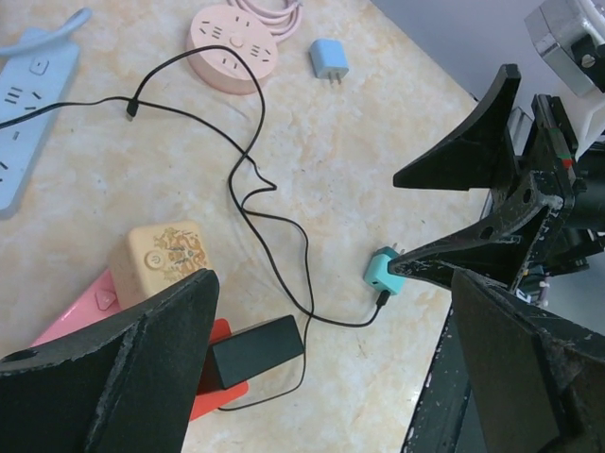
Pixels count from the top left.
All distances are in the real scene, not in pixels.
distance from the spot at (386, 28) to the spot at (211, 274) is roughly 0.616 m
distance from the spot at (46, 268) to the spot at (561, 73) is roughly 0.393 m
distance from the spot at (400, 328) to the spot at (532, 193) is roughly 0.320 m
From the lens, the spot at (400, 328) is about 0.480 m away.
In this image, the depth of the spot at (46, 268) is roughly 0.355 m.
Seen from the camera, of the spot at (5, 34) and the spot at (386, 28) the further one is the spot at (386, 28).
